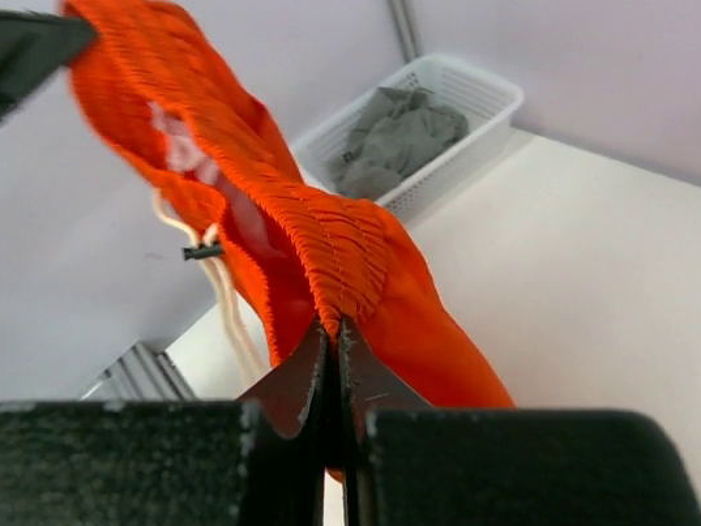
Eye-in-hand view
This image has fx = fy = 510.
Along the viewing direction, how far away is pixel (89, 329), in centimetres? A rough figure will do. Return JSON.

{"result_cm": 82}

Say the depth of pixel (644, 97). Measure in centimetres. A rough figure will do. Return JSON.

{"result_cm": 69}

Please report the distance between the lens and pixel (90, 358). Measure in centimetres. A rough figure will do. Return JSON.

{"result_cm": 85}

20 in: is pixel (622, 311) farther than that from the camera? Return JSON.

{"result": true}

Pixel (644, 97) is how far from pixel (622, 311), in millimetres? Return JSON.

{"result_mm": 289}

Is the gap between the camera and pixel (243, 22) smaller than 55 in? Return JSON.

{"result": true}

